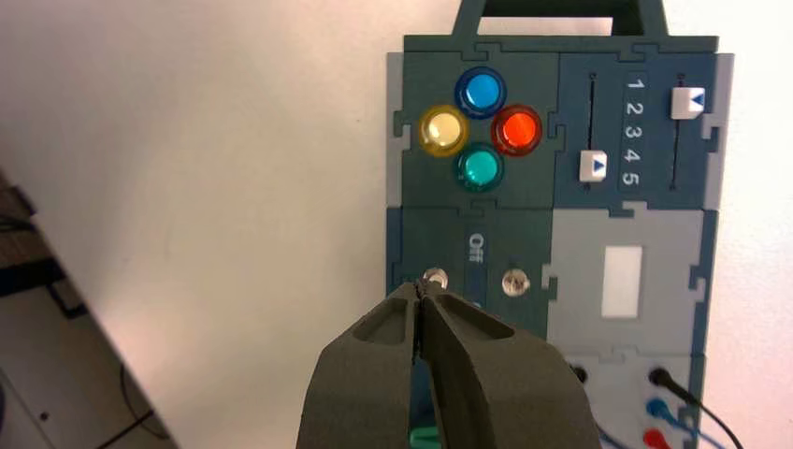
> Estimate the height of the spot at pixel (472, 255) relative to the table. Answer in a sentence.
It's 8.8cm up.
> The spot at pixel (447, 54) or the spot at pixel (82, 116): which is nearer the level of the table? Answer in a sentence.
The spot at pixel (82, 116) is lower.
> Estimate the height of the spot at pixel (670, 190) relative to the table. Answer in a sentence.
It's 8.8cm up.
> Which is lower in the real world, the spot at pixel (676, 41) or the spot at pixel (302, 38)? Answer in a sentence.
It's the spot at pixel (302, 38).
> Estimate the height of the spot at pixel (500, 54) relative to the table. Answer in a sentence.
It's 8.8cm up.
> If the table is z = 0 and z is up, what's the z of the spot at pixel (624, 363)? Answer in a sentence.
Its height is 8.8cm.
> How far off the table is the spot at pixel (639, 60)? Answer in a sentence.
Its height is 8.7cm.
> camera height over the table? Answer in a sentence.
The camera is at 34.9cm.
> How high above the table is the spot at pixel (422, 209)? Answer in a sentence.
It's 8.7cm up.
